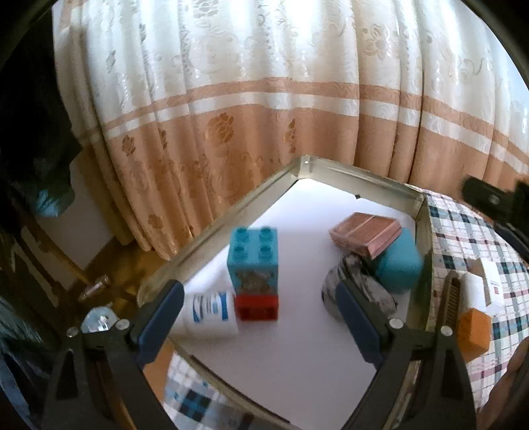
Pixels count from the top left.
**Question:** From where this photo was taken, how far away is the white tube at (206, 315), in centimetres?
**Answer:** About 12.7 centimetres

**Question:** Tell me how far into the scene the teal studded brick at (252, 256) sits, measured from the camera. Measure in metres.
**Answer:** About 0.123 metres

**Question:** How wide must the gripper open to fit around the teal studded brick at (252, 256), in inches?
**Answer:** About 1.2 inches

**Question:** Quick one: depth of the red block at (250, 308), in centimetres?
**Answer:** About 13.9 centimetres

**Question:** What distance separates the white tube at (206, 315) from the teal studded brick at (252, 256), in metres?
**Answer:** About 0.054 metres

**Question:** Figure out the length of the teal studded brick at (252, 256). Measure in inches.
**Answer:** About 1.8 inches

